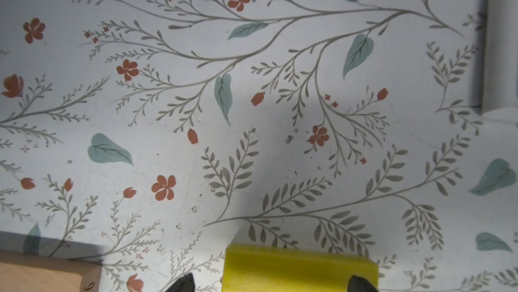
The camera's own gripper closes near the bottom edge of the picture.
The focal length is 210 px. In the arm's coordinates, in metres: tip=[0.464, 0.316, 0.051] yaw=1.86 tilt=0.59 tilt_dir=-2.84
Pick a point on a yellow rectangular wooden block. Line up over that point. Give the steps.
Yellow rectangular wooden block: pixel (299, 278)
Where the gripper would land: (275, 271)
Gap right in the picture ~ 0.014 m
Gap up in the picture ~ -0.003 m
Picture right, in the arm's axes = (cos(yaw), sin(yaw)) = (cos(1.86), sin(1.86)) = (-0.285, 0.958)
Picture up, in the arm's axes = (-sin(yaw), cos(yaw)) = (-0.958, -0.285)
Move = gap right * picture right + gap up * picture up = 0.014 * (-0.285, 0.958) + (-0.003) * (-0.958, -0.285) = (-0.001, 0.014) m
Goal = tip + move = (0.464, 0.316) + (-0.001, 0.014) = (0.463, 0.330) m
Length of the move = sqrt((-0.001)**2 + 0.014**2) = 0.014 m
Lined up before the move (within 0.02 m)? 0.014 < 0.02, so yes
